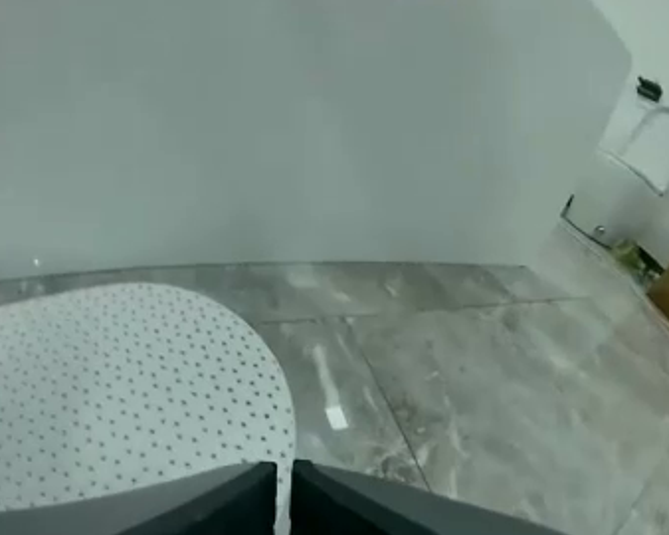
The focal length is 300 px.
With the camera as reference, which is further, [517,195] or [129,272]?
[517,195]

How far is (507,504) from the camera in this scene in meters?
0.25

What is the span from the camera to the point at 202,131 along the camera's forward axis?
0.32 meters

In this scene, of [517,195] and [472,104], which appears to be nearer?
[472,104]

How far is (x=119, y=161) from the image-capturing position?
29.9 cm

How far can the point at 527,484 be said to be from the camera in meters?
0.28

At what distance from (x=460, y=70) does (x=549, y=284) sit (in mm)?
578

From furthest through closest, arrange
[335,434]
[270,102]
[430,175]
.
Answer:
[430,175]
[270,102]
[335,434]

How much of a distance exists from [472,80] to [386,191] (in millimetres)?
205

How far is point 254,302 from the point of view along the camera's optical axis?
0.39 meters

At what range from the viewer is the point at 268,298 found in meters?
0.41

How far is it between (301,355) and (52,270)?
38.8 cm

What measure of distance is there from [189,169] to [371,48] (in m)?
0.26

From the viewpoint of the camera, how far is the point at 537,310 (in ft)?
1.92

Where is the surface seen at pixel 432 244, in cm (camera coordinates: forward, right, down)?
(57.0, 18.5, -4.5)

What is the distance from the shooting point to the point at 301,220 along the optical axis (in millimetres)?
447

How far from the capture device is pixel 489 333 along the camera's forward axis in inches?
18.64

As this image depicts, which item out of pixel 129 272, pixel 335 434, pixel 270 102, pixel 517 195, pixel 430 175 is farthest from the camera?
pixel 517 195

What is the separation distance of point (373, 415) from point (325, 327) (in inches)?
5.11

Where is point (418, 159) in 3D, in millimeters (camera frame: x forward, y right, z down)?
(451, 127, -163)

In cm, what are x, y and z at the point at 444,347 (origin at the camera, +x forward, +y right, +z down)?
(41.9, 16.2, 11.2)

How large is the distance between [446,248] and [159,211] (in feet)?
1.66
